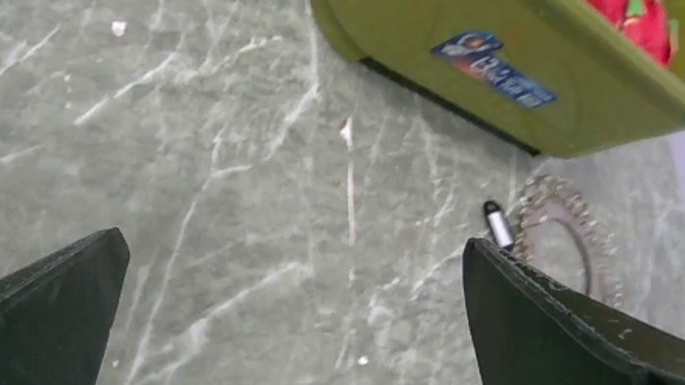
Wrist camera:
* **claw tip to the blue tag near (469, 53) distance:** 31.9 centimetres
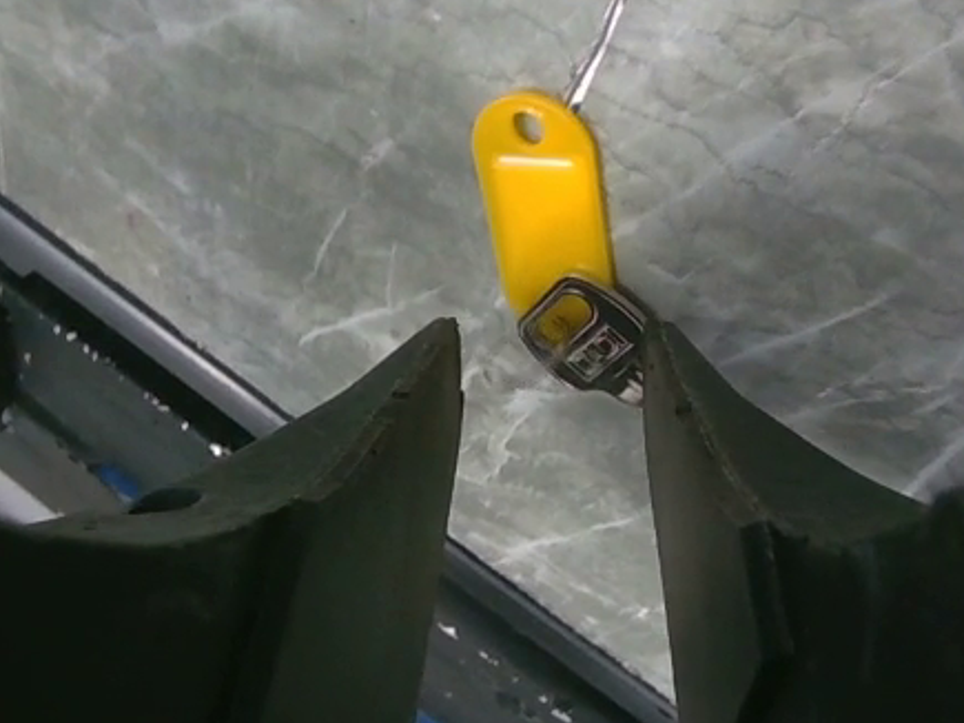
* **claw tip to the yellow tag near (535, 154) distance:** 3.2 centimetres
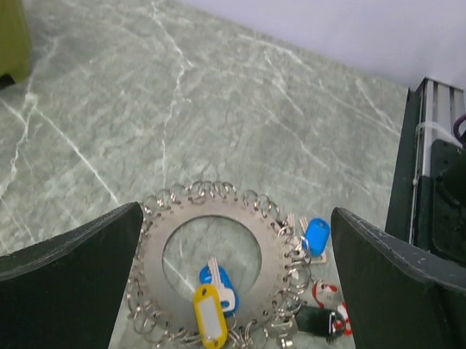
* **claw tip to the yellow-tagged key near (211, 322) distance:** 13.8 centimetres
